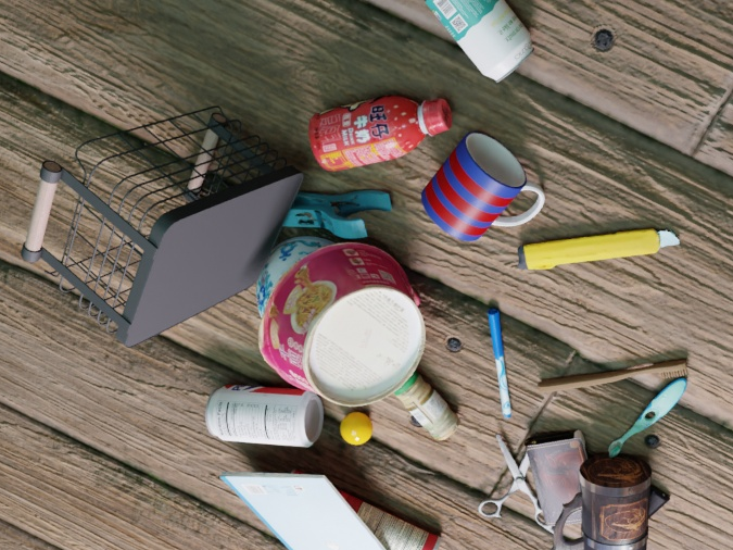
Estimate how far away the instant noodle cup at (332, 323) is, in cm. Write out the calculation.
Edges: (259, 330), (425, 330)
Real size ≈ 17.6 cm
Size in pixels = 425 - 259 = 166 px
Focal length ≈ 1000 px
Depth = focal length * real size / size in pixels = 1000 * 17.6 / 166 = 106.0 cm
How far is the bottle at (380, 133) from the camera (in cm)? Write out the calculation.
Edges: (310, 145), (451, 111)
Real size ≈ 14.3 cm
Size in pixels = sqrt((451 - 310)^2 + (145 - 111)^2) = 145 px
Depth = focal length * real size / size in pixels = 1000 * 14.3 / 145 = 98.6 cm
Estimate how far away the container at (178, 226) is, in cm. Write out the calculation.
Edges: (240, 122), (85, 306)
Real size ≈ 23.7 cm
Size in pixels = sqrt((240 - 85)^2 + (306 - 122)^2) = 241 px
Depth = focal length * real size / size in pixels = 1000 * 23.7 / 241 = 98.3 cm
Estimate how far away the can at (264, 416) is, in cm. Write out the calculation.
Edges: (205, 411), (323, 419)
Real size ≈ 14.7 cm
Size in pixels = sqrt((323 - 205)^2 + (419 - 411)^2) = 118 px
Depth = focal length * real size / size in pixels = 1000 * 14.7 / 118 = 124.6 cm
